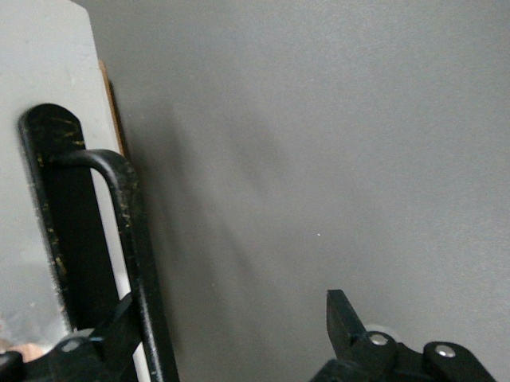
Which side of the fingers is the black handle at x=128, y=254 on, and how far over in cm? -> left: 4.2 cm
